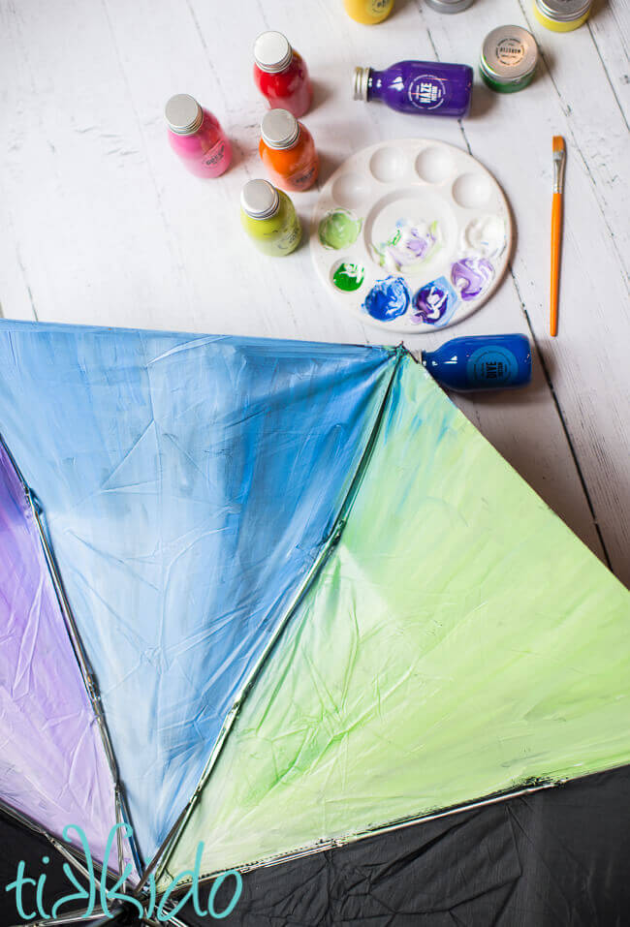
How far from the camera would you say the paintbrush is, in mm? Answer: 822 mm
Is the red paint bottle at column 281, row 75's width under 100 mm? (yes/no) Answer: yes
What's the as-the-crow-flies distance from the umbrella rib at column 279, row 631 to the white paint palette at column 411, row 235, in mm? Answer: 378 mm
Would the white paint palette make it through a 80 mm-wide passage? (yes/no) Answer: no
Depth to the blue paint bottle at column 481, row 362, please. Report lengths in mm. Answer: 793 mm
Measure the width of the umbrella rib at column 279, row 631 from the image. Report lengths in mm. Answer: 5 mm
